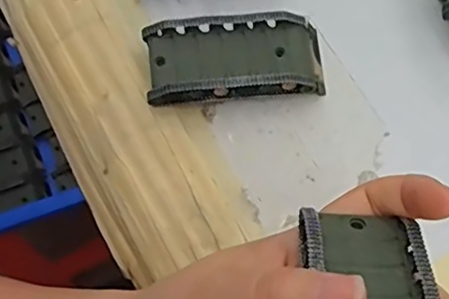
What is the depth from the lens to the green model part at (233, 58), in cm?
31.3
